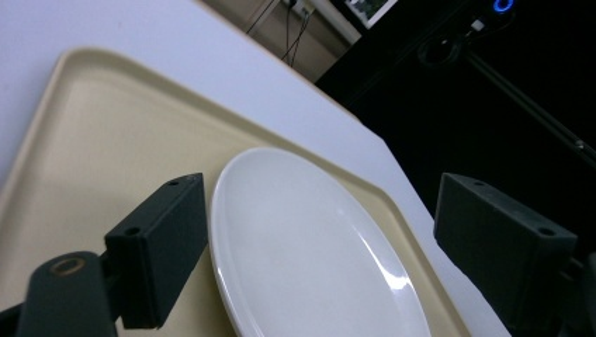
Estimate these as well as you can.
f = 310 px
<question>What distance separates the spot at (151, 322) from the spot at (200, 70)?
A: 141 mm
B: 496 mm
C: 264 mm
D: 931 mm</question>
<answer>C</answer>
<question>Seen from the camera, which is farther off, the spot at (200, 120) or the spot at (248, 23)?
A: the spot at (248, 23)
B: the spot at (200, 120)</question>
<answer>A</answer>
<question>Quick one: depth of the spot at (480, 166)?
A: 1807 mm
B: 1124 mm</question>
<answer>B</answer>
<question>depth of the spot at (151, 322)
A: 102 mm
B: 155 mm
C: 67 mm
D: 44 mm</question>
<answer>C</answer>
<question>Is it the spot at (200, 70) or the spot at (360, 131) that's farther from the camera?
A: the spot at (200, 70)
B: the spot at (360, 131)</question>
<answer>B</answer>
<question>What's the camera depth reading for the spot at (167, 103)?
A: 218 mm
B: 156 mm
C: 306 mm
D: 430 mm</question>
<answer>A</answer>
